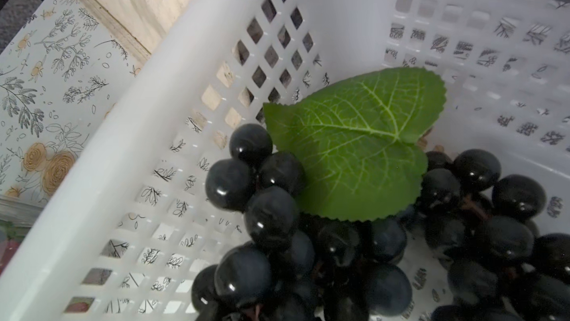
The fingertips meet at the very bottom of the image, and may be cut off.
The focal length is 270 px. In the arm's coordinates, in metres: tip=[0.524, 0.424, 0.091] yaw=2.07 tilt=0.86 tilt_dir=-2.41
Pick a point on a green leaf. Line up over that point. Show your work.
Green leaf: at (353, 129)
Spot straight below the gripper: (307, 299)
Error right in the image: about 0.032 m
Error up in the image: about 0.063 m
Image right, in the arm's axes = (cos(yaw), sin(yaw)) = (cos(2.07), sin(2.07)) = (-0.479, 0.878)
Image up, in the arm's axes = (-sin(yaw), cos(yaw)) = (-0.878, -0.479)
Move = error right * image right + error up * image up = 0.032 * (-0.479, 0.878) + 0.063 * (-0.878, -0.479) = (-0.071, -0.002) m
Target = tip + move = (0.524, 0.424) + (-0.071, -0.002) = (0.453, 0.422) m
Distance to move = sqrt((-0.071)^2 + (-0.002)^2) = 0.071 m
Lined up before the move (within 0.02 m)? 0.071 >= 0.02, so no
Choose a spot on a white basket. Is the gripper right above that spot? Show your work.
White basket: at (552, 98)
Spot straight below the gripper: (307, 299)
Error right in the image: about 0.122 m
Error up in the image: about 0.083 m
Image right, in the arm's axes = (cos(yaw), sin(yaw)) = (cos(2.07), sin(2.07)) = (-0.479, 0.878)
Image up, in the arm's axes = (-sin(yaw), cos(yaw)) = (-0.878, -0.479)
Move = error right * image right + error up * image up = 0.122 * (-0.479, 0.878) + 0.083 * (-0.878, -0.479) = (-0.131, 0.067) m
Target = tip + move = (0.524, 0.424) + (-0.131, 0.067) = (0.393, 0.491) m
Distance to move = sqrt((-0.131)^2 + 0.067^2) = 0.147 m
Lined up (within 0.02 m)? 0.147 >= 0.02, so no
